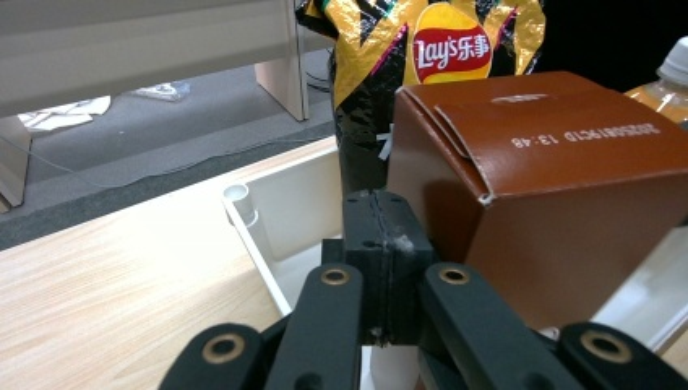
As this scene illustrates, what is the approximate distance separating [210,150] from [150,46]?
0.464m

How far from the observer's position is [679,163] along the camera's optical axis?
74 millimetres

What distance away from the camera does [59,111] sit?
1.777m

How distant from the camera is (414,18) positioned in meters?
0.192

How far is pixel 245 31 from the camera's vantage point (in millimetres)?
1360

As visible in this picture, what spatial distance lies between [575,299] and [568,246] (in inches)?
0.57

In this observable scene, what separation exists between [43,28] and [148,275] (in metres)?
1.201

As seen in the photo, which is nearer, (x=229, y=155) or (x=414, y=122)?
(x=414, y=122)

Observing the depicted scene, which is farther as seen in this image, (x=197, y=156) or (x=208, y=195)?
(x=197, y=156)

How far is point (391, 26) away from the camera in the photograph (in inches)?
7.37

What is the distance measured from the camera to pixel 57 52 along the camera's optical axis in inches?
42.92

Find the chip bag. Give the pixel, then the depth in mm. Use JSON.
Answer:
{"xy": [422, 60], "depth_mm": 195}

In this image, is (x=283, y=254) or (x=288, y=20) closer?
(x=283, y=254)

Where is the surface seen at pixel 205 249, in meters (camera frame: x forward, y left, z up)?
(0.301, 0.119, -0.047)

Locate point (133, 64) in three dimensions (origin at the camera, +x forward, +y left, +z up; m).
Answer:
(1.220, 0.734, 0.456)

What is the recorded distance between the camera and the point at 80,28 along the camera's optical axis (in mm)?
1089

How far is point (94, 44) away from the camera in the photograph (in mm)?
1130

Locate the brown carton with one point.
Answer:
[559,202]

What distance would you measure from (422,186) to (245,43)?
4.872ft
